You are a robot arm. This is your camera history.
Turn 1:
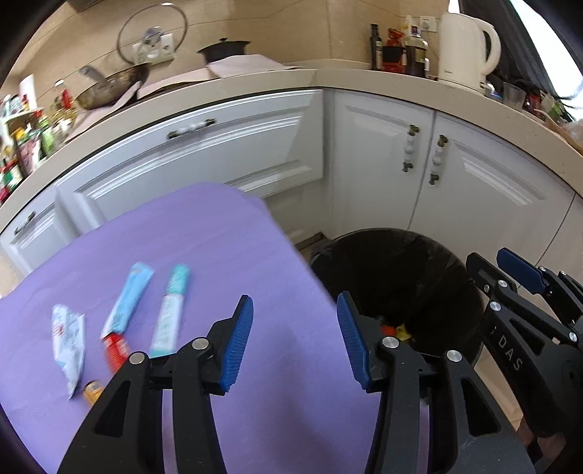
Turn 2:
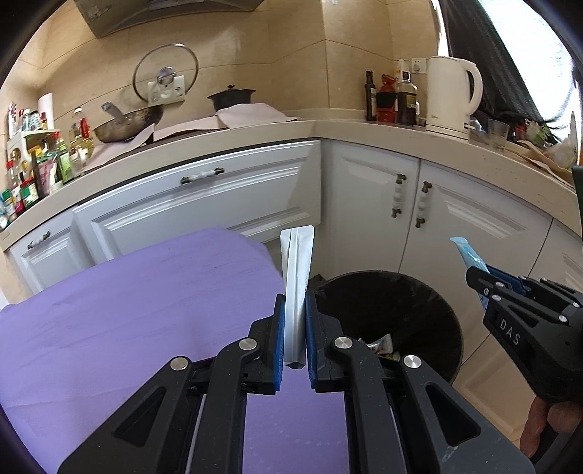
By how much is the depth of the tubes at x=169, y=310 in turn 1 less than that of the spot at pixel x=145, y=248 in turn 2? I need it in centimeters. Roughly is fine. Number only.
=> 20
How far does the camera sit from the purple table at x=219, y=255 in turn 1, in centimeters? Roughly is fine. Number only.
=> 22
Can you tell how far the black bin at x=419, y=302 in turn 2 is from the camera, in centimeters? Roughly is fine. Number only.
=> 36
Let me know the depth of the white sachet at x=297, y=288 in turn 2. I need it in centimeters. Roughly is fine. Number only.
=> 12
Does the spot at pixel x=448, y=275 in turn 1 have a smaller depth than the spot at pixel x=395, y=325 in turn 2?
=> Yes.
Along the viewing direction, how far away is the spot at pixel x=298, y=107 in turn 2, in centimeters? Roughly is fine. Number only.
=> 91
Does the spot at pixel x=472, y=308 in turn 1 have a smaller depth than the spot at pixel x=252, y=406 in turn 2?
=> No.
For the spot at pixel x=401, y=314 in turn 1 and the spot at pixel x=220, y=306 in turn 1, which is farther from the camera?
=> spot at pixel x=401, y=314 in turn 1
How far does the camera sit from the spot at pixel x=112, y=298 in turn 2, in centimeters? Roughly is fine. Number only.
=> 26
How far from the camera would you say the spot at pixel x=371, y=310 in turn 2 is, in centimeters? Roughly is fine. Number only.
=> 42
